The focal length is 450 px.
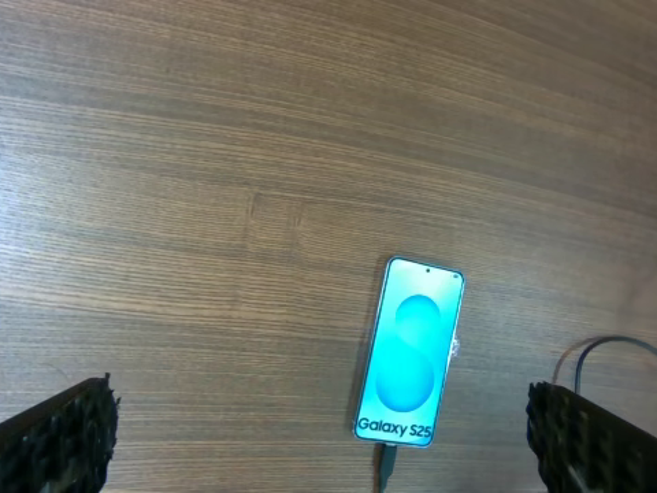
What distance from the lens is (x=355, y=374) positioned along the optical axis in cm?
35.3

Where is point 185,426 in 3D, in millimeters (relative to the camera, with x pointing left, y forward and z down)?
(103, 317, 129)

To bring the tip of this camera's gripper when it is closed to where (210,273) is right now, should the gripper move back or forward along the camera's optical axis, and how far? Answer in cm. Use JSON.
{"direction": "forward", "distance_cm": 22.8}

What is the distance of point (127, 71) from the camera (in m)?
0.311

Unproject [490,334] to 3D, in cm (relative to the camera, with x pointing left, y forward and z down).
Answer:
(-14.2, 38.8, 7.8)

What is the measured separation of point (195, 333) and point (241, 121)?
160 mm

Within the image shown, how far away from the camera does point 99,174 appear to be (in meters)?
0.304

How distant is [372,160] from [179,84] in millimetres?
156

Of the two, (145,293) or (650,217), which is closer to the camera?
(145,293)

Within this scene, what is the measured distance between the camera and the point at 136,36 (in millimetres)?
312

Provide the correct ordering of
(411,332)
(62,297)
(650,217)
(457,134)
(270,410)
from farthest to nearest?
(650,217)
(457,134)
(411,332)
(270,410)
(62,297)

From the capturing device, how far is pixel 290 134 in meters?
0.342

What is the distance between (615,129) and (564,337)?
0.211 metres

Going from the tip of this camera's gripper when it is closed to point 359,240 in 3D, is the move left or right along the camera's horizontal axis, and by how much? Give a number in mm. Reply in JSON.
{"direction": "right", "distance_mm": 25}

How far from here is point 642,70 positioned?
1.451 ft

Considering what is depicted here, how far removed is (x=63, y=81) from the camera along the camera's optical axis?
0.299 m

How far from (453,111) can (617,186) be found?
19.2cm

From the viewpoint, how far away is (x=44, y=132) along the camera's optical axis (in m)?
0.296

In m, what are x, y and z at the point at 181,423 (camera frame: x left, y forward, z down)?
(0.105, 0.316, 0.127)

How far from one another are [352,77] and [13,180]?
254 mm

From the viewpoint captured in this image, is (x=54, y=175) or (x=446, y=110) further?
(x=446, y=110)

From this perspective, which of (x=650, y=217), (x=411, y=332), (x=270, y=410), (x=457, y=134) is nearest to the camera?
(x=270, y=410)

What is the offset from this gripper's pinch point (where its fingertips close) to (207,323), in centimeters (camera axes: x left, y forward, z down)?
(8.7, 22.7, 2.2)

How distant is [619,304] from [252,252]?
0.359 metres

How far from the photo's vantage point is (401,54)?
36.9cm

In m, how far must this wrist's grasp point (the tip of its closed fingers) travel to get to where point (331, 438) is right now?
0.277
